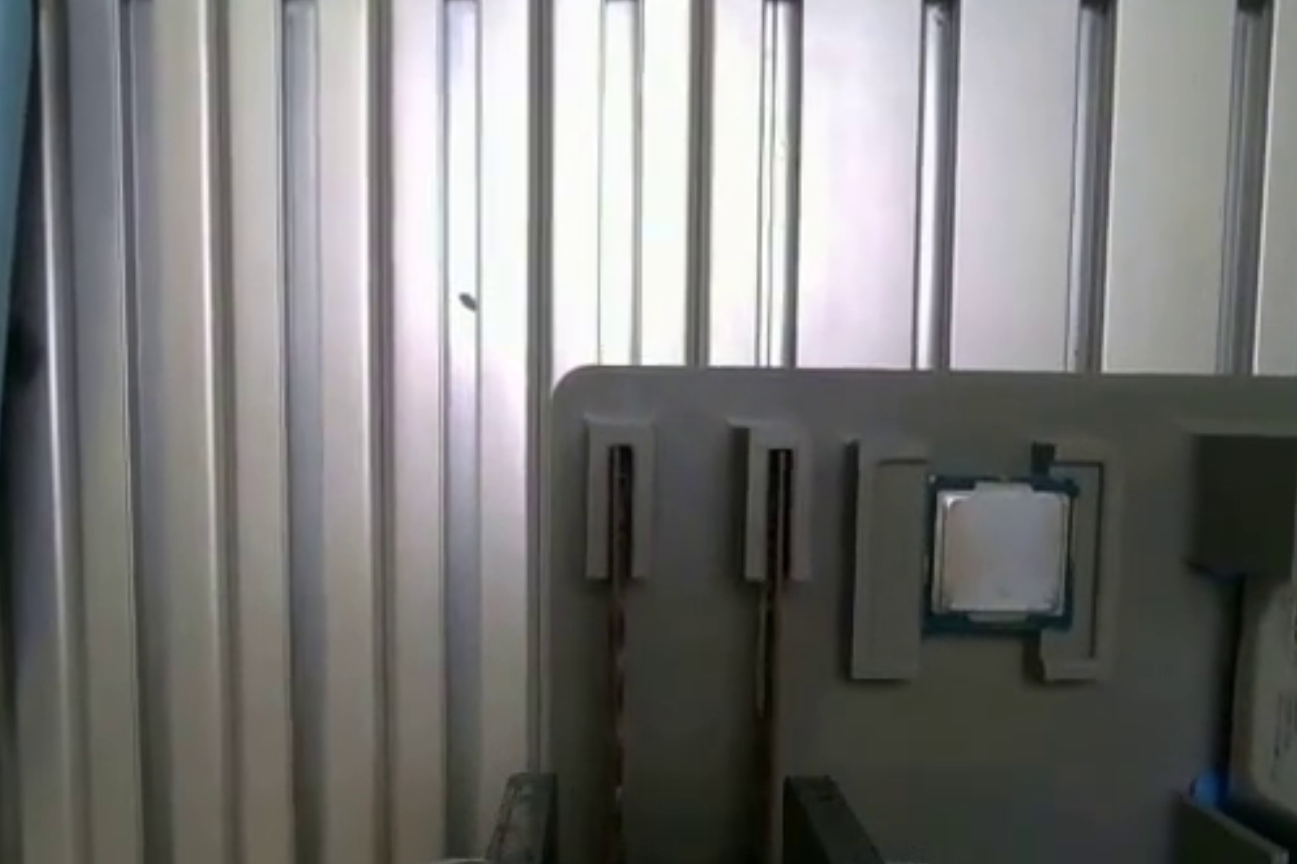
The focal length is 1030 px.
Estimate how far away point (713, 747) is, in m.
0.26
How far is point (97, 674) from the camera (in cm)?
26.4
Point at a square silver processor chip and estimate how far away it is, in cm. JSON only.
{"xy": [1003, 531], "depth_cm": 24.4}
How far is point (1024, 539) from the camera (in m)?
0.24
